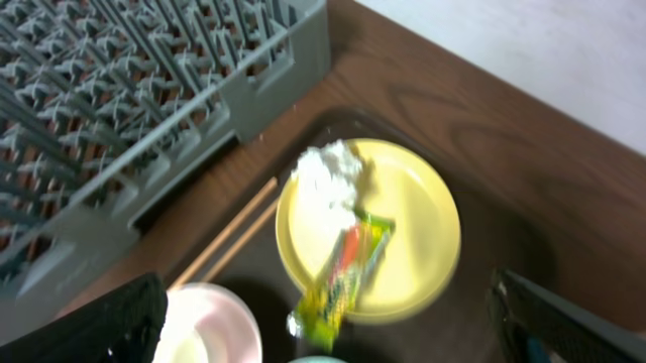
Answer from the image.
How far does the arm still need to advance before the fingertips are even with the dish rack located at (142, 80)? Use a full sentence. The along-axis distance from the fingertips to the dish rack located at (142, 80) works out to 0.363 m.
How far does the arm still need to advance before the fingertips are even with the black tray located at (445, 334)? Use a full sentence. The along-axis distance from the fingertips to the black tray located at (445, 334) works out to 0.149 m.
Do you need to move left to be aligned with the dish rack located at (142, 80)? yes
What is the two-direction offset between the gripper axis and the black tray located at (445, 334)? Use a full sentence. To line the gripper up with the black tray located at (445, 334) in its own frame, it should move 0.118 m to the right and 0.190 m down.
